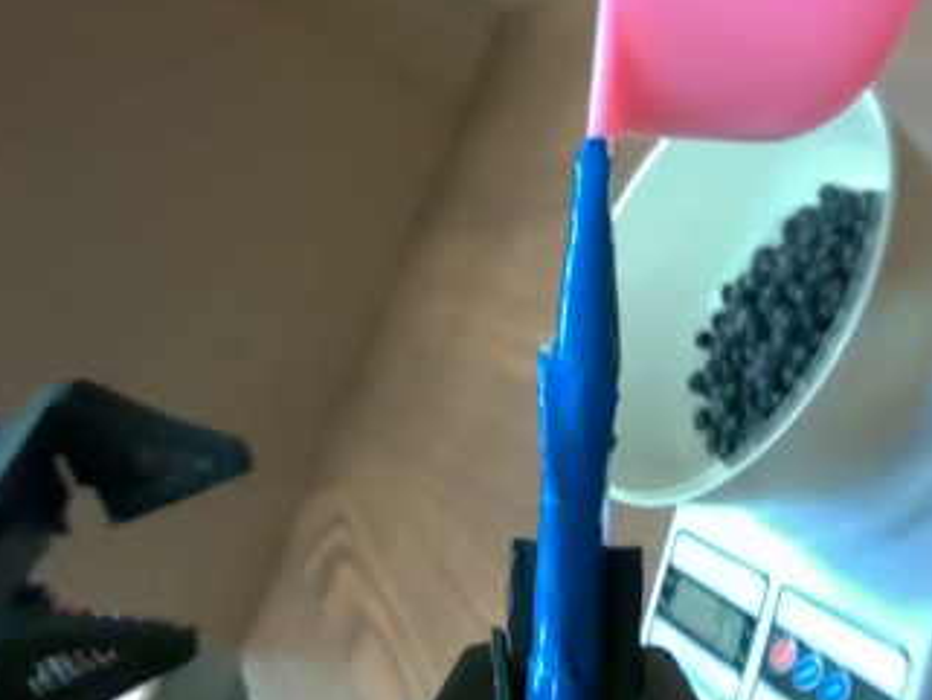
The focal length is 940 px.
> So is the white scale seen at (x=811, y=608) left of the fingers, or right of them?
Right.
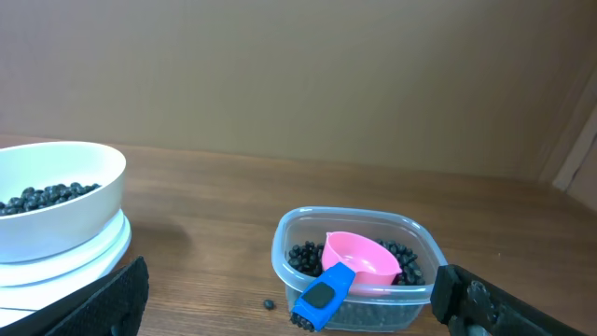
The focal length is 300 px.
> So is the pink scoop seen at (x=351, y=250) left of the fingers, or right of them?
Right.
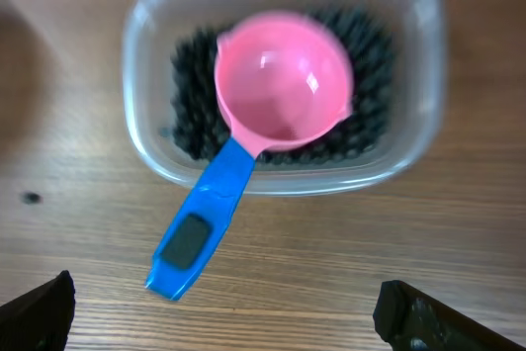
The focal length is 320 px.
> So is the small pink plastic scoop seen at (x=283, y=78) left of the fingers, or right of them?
Right.
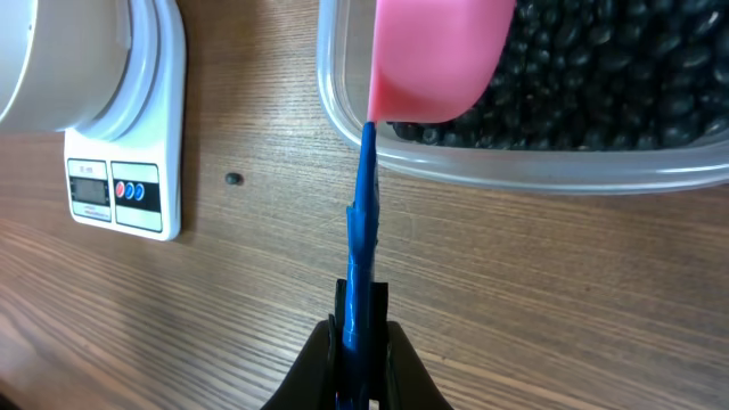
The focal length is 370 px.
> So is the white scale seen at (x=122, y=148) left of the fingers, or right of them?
Left.
